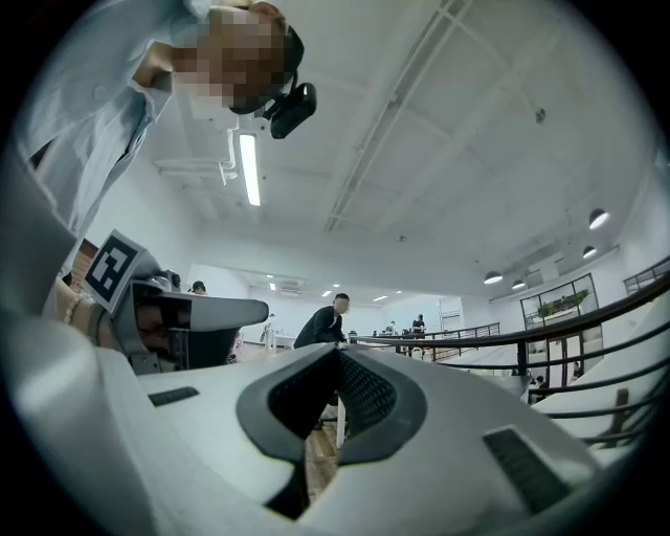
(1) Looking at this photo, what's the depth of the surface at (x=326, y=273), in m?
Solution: Close to 3.559 m.
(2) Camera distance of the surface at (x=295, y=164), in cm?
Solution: Estimated at 228.6 cm.
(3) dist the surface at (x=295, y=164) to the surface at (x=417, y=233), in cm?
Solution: Around 343.9 cm, point to point.
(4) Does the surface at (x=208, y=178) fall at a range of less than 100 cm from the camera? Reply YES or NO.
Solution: NO
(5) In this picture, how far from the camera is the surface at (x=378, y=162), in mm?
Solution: That's 2341 mm.
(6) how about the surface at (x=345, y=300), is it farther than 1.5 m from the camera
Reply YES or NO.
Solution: YES
